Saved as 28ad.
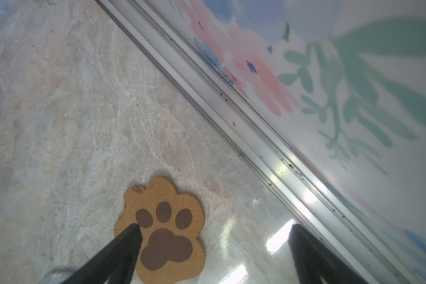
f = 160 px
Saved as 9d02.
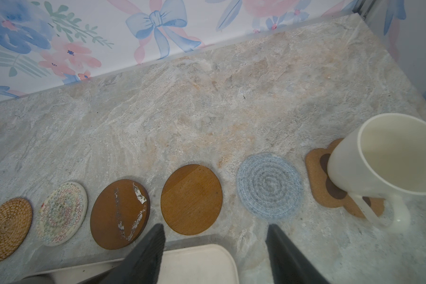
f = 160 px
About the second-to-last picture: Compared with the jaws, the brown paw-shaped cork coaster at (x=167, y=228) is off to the left.
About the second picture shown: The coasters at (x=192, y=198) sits nineteen centimetres from the gripper's fingertips.
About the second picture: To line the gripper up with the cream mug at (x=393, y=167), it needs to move twenty-four centimetres right.
